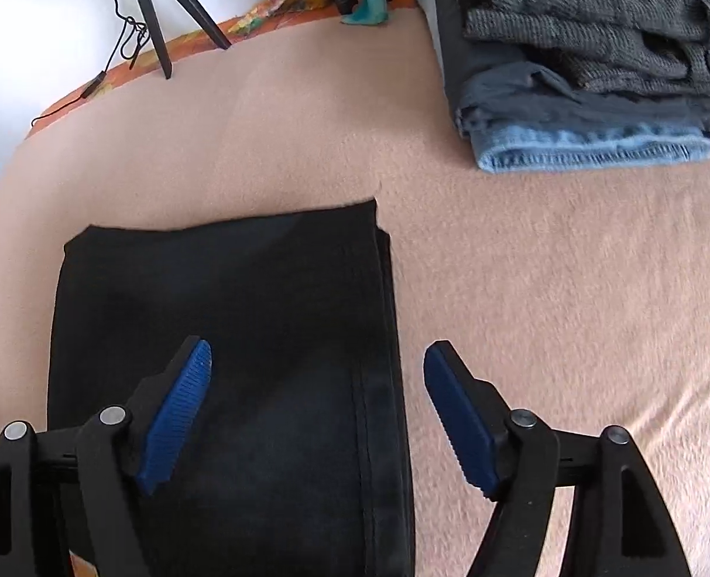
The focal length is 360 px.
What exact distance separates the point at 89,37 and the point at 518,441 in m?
0.66

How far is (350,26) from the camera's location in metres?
0.30

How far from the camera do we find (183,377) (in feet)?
0.28

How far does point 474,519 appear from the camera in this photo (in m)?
0.13

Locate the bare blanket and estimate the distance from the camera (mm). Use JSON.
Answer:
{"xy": [575, 320], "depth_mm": 155}

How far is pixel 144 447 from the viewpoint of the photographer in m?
0.06

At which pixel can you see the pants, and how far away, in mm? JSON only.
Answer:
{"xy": [225, 349], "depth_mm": 163}

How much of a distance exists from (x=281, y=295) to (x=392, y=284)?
0.174 ft

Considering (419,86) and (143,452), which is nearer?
(143,452)

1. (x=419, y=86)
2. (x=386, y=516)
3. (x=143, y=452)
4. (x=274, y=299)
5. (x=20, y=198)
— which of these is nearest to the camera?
(x=143, y=452)

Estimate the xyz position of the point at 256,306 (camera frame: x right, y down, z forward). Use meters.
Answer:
(-0.047, 0.009, 0.167)

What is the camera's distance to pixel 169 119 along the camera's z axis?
11.38 inches

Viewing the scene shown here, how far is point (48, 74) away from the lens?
37.8cm

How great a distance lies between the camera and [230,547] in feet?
0.39

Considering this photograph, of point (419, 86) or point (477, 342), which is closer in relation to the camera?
point (477, 342)

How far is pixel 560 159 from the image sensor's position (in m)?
0.17

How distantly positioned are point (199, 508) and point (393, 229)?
0.17 metres

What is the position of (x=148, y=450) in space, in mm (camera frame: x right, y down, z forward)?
(-42, 36, 61)

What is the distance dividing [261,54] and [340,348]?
318 millimetres
